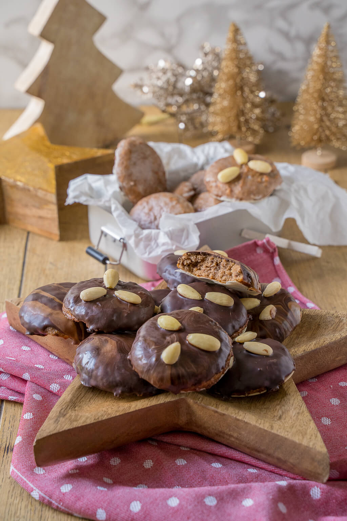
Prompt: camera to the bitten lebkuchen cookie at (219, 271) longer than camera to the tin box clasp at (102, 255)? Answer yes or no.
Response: No

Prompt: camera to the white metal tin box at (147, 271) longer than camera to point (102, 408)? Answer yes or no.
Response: Yes

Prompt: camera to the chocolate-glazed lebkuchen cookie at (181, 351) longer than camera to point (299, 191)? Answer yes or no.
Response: No

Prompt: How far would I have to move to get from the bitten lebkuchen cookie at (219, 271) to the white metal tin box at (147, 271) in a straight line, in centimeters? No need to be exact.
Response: Roughly 18cm

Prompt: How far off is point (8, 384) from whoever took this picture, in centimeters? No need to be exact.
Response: Roughly 60cm

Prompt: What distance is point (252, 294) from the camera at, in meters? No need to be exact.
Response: Roughly 0.59m

